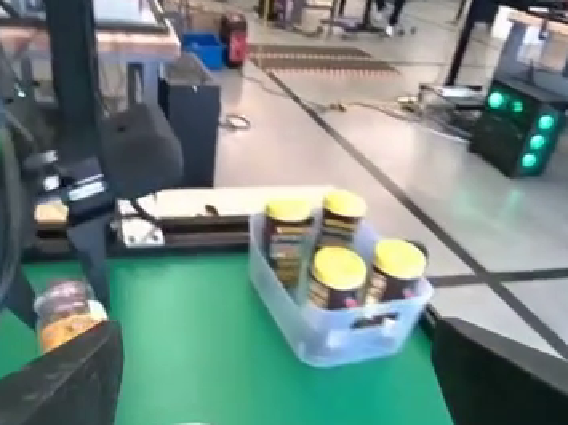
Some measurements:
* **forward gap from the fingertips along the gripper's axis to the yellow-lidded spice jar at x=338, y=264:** 0.36 m
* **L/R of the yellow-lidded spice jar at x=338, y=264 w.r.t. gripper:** Right
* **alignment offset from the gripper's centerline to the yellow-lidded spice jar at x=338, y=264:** Right: 0.10 m / down: 0.12 m
